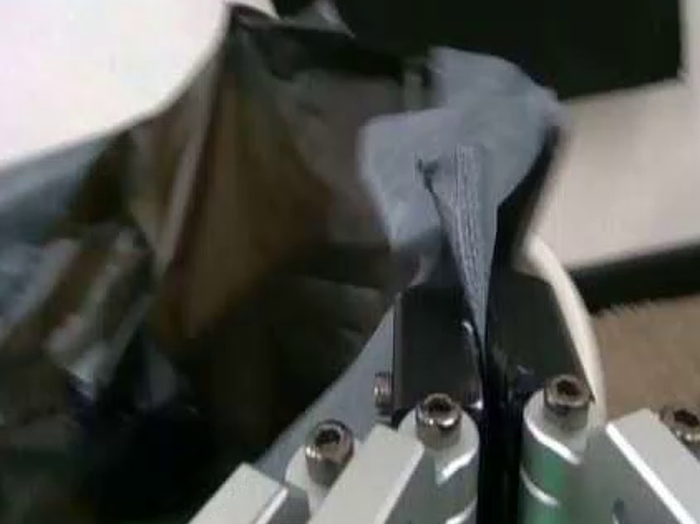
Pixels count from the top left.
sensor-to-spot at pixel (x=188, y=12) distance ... 500 mm.
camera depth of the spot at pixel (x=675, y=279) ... 520 mm.
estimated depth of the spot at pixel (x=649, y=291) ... 533 mm.
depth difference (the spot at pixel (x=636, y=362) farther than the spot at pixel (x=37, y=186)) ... 278 mm.
